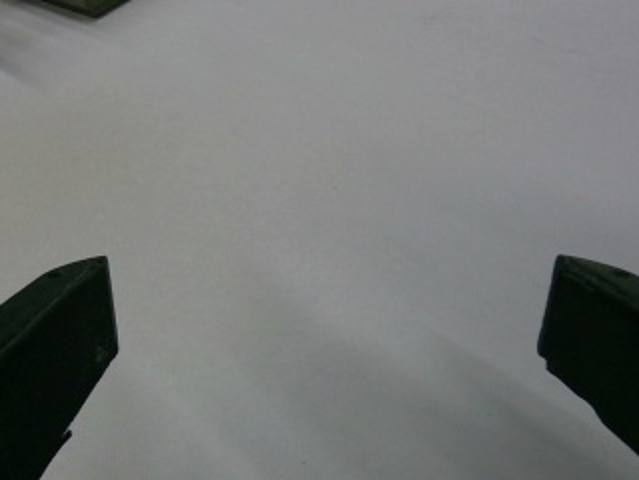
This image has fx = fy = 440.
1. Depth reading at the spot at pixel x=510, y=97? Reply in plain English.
0.197 m, roughly.
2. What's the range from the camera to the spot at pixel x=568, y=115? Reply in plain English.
0.185 m.
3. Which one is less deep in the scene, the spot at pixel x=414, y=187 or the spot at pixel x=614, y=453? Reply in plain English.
Looks like the spot at pixel x=614, y=453.
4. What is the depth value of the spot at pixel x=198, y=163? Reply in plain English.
0.195 m.
